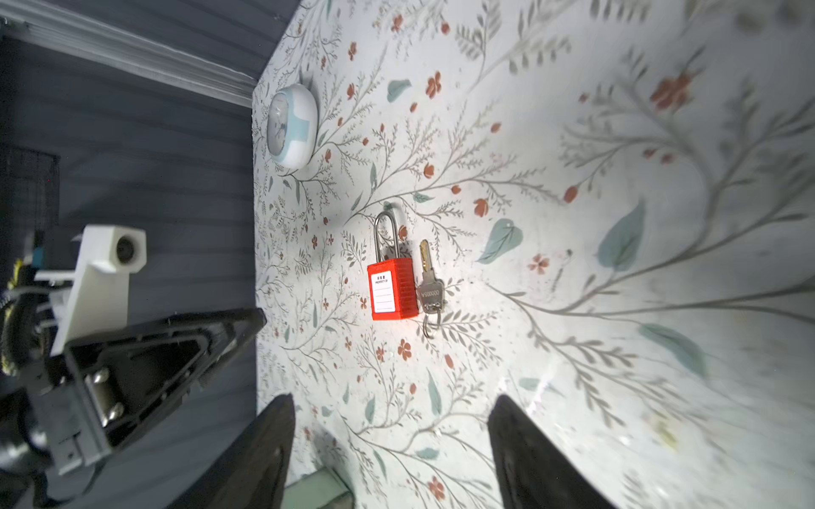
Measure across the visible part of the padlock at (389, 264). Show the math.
Actual size ≈ 9.5 cm
Opposite edges: (384, 211), (396, 319)
Size in the image = √((396 − 384)² + (319 − 211)²) = 109 px
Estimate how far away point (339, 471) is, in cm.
32.9
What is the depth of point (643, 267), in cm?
12.5
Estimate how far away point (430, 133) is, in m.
0.222
